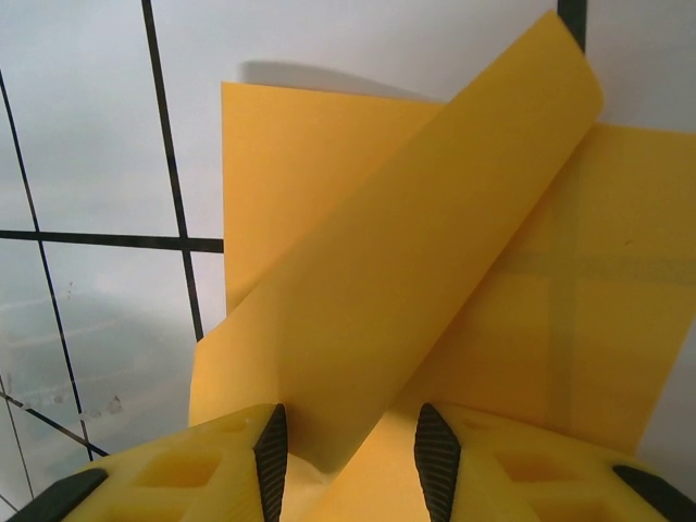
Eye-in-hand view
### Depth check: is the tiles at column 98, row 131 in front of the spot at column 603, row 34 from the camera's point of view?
no

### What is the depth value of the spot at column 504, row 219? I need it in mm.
71 millimetres

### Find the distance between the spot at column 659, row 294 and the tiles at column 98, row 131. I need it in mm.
154 millimetres

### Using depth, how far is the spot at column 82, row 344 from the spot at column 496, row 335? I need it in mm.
174 millimetres

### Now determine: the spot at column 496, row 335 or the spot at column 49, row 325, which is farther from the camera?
the spot at column 49, row 325

